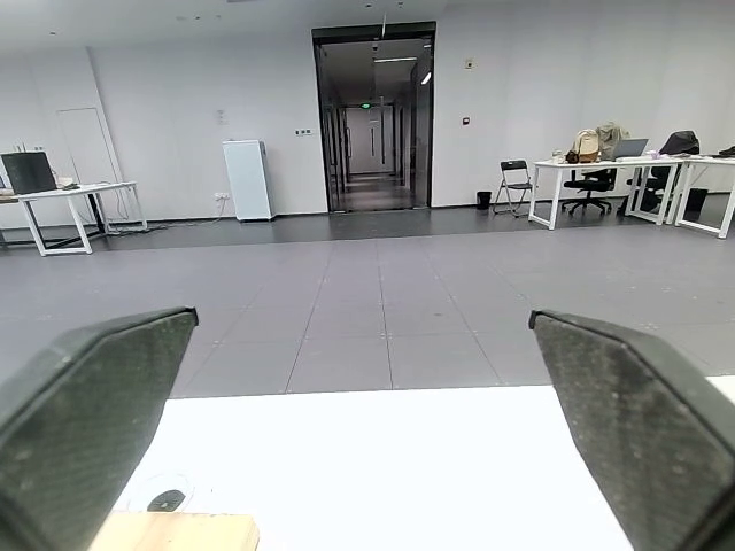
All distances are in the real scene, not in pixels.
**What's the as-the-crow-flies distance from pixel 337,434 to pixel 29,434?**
Approximately 344 mm.

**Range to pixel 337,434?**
Estimated at 365 mm.

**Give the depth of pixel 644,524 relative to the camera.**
I'd say 57 mm.

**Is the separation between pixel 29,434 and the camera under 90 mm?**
yes

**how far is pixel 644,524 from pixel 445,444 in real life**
Looks like 310 mm.

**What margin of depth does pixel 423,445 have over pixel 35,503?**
It's 300 mm deeper.

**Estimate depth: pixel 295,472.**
Depth: 325 mm.

